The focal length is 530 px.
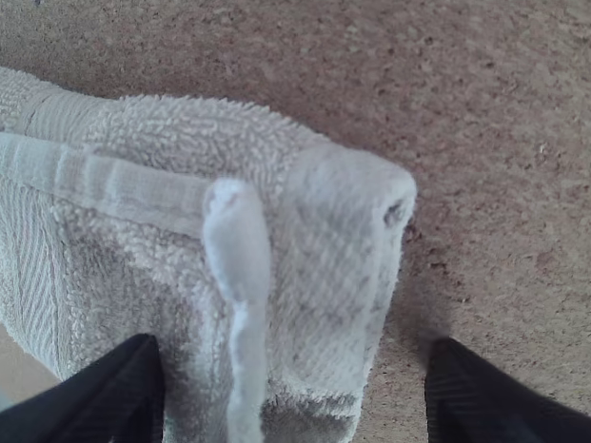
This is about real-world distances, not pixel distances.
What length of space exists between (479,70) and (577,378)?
67 millimetres

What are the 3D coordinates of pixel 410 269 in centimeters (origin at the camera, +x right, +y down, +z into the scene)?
(2.2, 0.9, 9.9)

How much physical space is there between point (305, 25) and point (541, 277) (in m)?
0.063

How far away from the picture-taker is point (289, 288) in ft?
0.292

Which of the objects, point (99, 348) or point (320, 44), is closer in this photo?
point (320, 44)

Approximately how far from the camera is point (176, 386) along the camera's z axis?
0.337ft

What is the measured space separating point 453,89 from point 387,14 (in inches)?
0.67

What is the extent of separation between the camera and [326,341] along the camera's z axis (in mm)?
92

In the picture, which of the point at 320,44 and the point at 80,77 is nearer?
the point at 320,44

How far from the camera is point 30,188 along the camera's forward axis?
0.108 meters

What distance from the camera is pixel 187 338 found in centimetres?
9.8

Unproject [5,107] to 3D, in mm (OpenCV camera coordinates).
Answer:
(-74, -29, 110)

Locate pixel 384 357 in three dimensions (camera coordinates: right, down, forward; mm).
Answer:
(19, 30, 111)

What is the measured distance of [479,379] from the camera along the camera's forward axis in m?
0.070

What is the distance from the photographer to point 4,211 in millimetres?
116

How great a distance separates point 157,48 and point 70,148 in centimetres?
2.8

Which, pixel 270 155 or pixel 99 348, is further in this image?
pixel 99 348

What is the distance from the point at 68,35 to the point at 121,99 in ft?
0.100

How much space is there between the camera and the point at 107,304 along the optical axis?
0.351ft

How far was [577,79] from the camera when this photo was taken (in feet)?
0.233

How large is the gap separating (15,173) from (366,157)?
8.3cm
